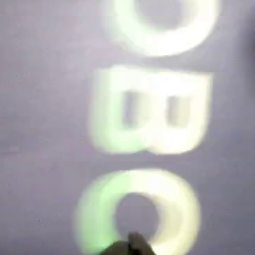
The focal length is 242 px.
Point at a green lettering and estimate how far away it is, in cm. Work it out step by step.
Location: (153, 121)
Edges: (90, 106), (208, 117)
Size in the image = √((208 - 90)² + (117 - 106)²) = 119 px
Real size ≈ 5.8 cm
Depth = focal length · real size / size in the image = 242 · 5.8 / 119 = 11.8 cm
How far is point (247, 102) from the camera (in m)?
0.123
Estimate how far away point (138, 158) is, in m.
0.114
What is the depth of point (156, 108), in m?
0.115
